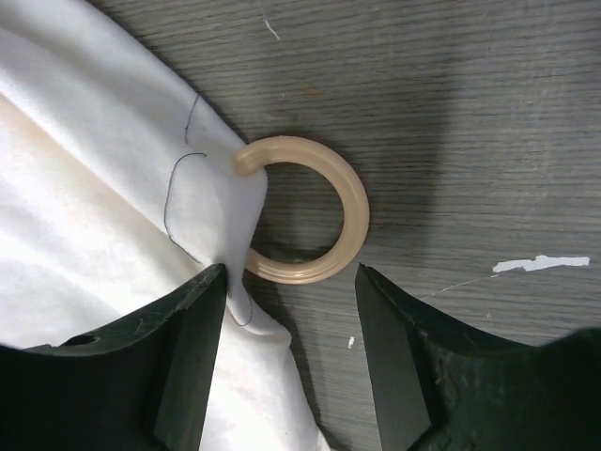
Need to know the nearer one: the point at column 216, row 425 or the point at column 430, row 271.
the point at column 430, row 271
The point at column 531, row 65 or the point at column 162, row 254, farther from camera?
the point at column 162, row 254
How far from the camera would you say the point at column 197, row 193 is (metres)?
0.141 m
